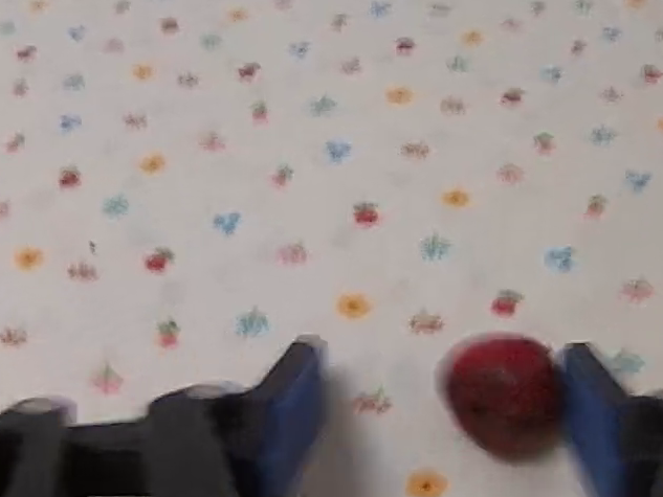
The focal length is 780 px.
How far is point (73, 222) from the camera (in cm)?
19.4
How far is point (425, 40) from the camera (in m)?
0.274
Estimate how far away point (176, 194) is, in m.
0.205
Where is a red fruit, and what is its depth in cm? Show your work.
Location: (504, 396)
Edges: (454, 416), (554, 363)
Size in the image = √((554 - 454)² + (416 - 363)²) = 113 px
Physical size ≈ 2.3 cm
Distance from the camera = focal length · physical size / size in the image = 780 · 2.3 / 113 = 15.9 cm
